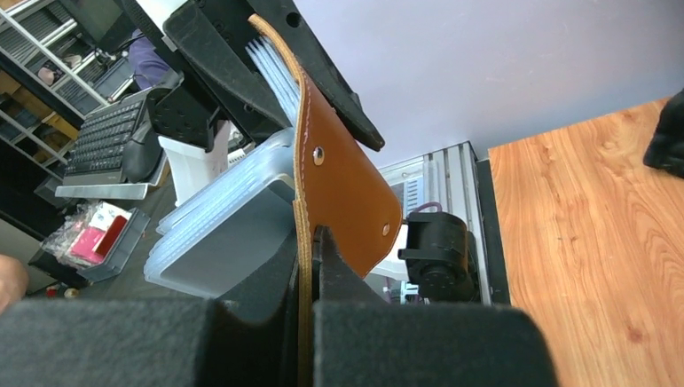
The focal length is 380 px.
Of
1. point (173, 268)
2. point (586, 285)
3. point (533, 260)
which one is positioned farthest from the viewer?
point (533, 260)

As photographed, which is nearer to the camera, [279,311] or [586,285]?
[279,311]

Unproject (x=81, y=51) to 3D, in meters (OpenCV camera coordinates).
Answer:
(-2.606, -1.413, 3.652)

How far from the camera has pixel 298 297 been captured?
0.080 metres

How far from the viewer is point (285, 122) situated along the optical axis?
0.184 meters

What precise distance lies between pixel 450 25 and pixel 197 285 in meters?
0.565

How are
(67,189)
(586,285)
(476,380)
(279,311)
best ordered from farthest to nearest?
(67,189), (586,285), (279,311), (476,380)

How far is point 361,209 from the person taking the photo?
0.570ft

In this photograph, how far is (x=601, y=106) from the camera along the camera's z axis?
2.068 feet

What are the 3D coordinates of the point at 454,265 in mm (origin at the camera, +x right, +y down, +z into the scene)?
(124, 80, 428)

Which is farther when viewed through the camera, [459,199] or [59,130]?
[59,130]

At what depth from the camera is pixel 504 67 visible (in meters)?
0.608

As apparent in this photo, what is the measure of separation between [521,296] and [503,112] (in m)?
0.328

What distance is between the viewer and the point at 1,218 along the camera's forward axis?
127.82 inches

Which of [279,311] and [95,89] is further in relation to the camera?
[95,89]

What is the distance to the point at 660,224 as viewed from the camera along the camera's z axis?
463 millimetres

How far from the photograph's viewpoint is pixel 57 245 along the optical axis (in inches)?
122.84

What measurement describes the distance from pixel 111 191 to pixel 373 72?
455 millimetres

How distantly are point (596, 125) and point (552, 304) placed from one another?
1.007 feet

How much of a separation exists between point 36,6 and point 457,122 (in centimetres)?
435.3

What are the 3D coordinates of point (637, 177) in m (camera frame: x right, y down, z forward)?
(0.390, -0.022, 0.514)

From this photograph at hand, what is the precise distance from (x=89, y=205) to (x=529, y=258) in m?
3.882

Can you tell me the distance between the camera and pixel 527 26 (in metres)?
0.557
